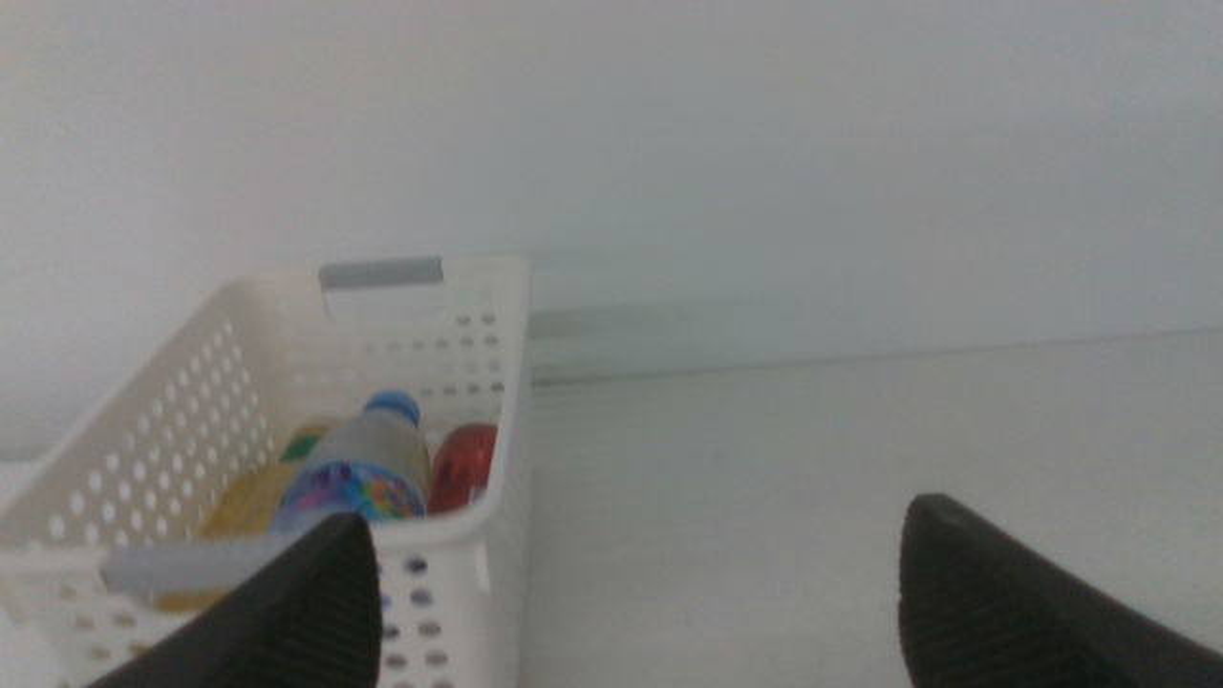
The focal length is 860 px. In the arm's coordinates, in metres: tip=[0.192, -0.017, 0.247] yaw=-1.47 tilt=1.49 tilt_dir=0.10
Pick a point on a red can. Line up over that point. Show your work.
Red can: pixel (465, 465)
Where the gripper would land: below the picture
Gap right in the picture ≈ -0.091 m
Gap up in the picture ≈ 0.308 m
Picture right, in the arm's axes = (cos(yaw), sin(yaw)) = (cos(-1.47), sin(-1.47)) = (0.101, -0.995)
Picture up, in the arm's axes = (-sin(yaw), cos(yaw)) = (0.995, 0.101)
Move = gap right × picture right + gap up × picture up = -0.091 × (0.101, -0.995) + 0.308 × (0.995, 0.101) = (0.297, 0.122) m
Goal = tip + move = (0.192, -0.017) + (0.297, 0.122) = (0.489, 0.105) m
Length of the move = √(0.297² + 0.122²) = 0.321 m
Lined up already (within 0.02 m)? 0.321 ≥ 0.02, so no
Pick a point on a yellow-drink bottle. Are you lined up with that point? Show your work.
Yellow-drink bottle: pixel (258, 501)
Where the gripper would land: below the picture
Gap right in the picture ≈ -0.209 m
Gap up in the picture ≈ 0.308 m
Picture right, in the arm's axes = (cos(yaw), sin(yaw)) = (cos(-1.47), sin(-1.47)) = (0.101, -0.995)
Picture up, in the arm's axes = (-sin(yaw), cos(yaw)) = (0.995, 0.101)
Move = gap right × picture right + gap up × picture up = -0.209 × (0.101, -0.995) + 0.308 × (0.995, 0.101) = (0.285, 0.239) m
Goal = tip + move = (0.192, -0.017) + (0.285, 0.239) = (0.477, 0.222) m
Length of the move = √(0.285² + 0.239²) = 0.372 m
Lined up (within 0.02 m)? 0.372 ≥ 0.02, so no
